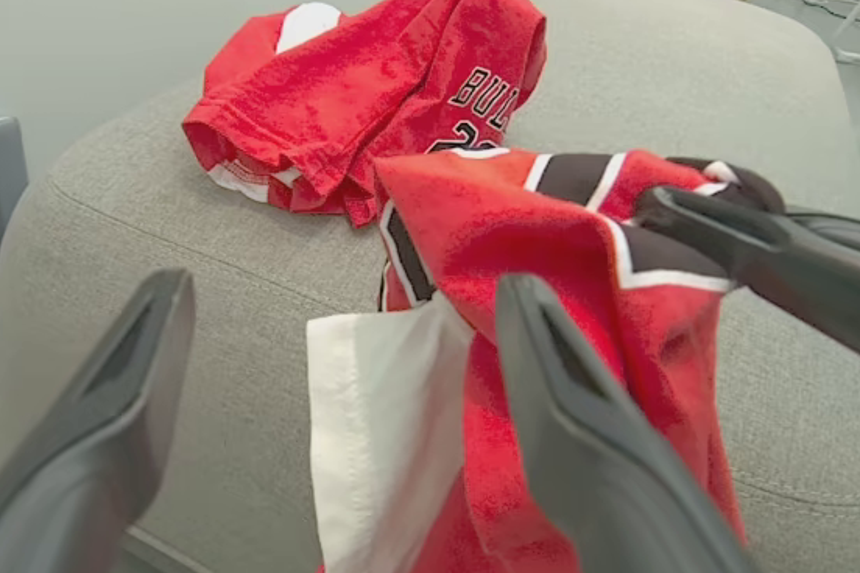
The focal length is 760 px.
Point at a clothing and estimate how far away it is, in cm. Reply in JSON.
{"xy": [401, 78], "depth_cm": 41.7}
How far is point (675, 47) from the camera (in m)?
0.795
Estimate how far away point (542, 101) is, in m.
0.595
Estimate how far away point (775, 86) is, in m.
0.733
